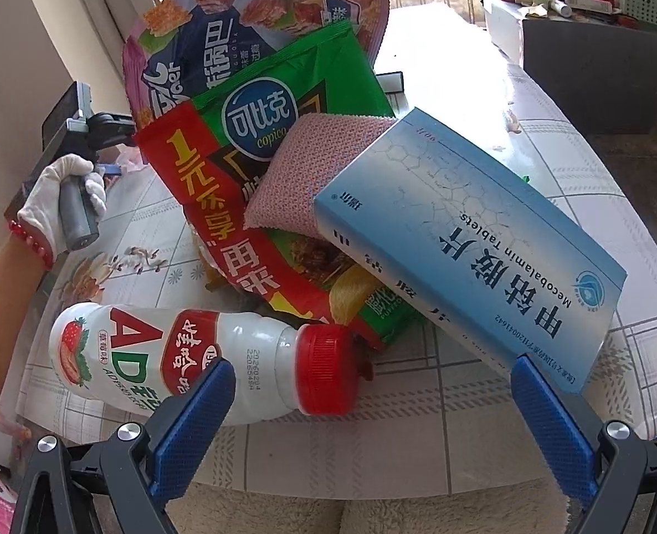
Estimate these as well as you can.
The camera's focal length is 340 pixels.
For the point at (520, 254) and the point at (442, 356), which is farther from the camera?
the point at (442, 356)
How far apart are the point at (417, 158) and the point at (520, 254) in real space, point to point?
53 millimetres
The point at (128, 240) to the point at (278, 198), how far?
235 millimetres
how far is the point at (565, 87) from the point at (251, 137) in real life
986 millimetres
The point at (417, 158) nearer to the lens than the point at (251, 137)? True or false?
true
